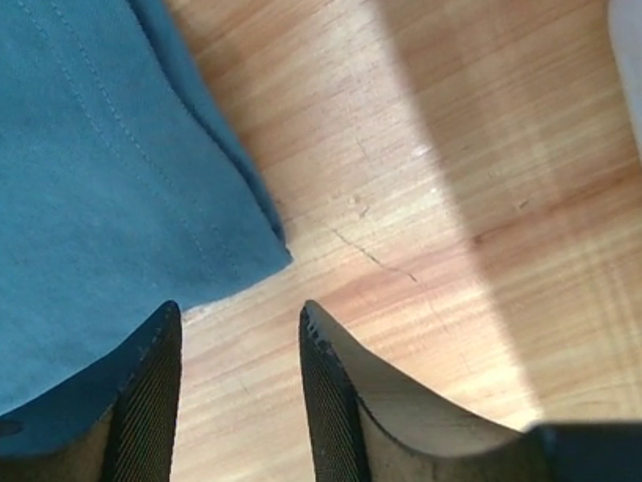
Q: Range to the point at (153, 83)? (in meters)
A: 0.141 m
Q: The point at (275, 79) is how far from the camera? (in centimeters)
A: 14.6 cm
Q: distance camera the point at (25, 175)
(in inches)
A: 5.8 in
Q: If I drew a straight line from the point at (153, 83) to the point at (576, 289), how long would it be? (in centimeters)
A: 13.2 cm
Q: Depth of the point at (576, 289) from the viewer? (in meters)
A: 0.185 m
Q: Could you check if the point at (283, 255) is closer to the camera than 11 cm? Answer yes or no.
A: No
